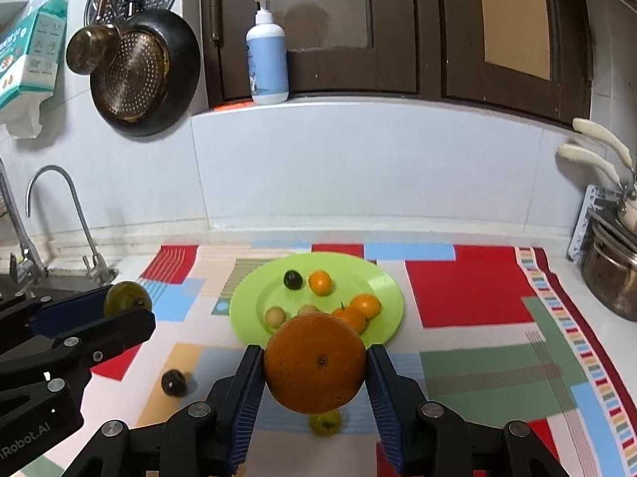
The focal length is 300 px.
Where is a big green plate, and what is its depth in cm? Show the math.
Pixel: (262, 290)
Edge pixels: (231, 298), (402, 299)
Apparent size = √((402 − 231)² + (299 − 298)²) = 171 px
Real size ≈ 22.0 cm
Distance from the camera = focal length × real size / apparent size = 300 × 22.0 / 171 = 38.6 cm
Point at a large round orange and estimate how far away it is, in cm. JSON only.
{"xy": [314, 357], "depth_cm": 10.4}
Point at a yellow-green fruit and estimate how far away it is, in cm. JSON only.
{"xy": [126, 295], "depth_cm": 12.9}
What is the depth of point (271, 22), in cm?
33.7
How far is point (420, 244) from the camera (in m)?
0.485
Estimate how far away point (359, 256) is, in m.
0.475
